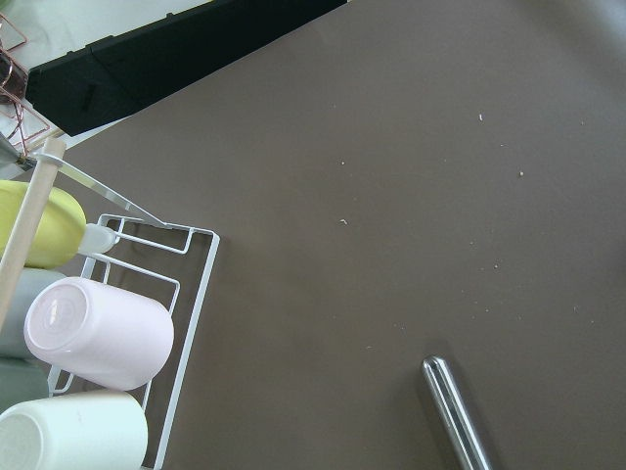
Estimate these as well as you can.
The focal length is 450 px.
what depth is the spot at (481, 186) at
Roughly is fine.
=> 0.44 metres.
What's the camera depth reading for the spot at (425, 389)? Roughly is fine.
=> 0.40 metres.
Checking: how far is the spot at (504, 157) from my camera right now? Roughly is fine.
=> 0.45 metres.
For this image, is the camera closer to the spot at (182, 385) or not, when compared with the spot at (75, 81)? (Y/N)
=> Y.
Estimate depth: the spot at (85, 307). Roughly is fine.
=> 0.29 metres.
Checking: how far is the spot at (75, 81) from the spot at (504, 157)? Roughly is fine.
=> 0.48 metres.
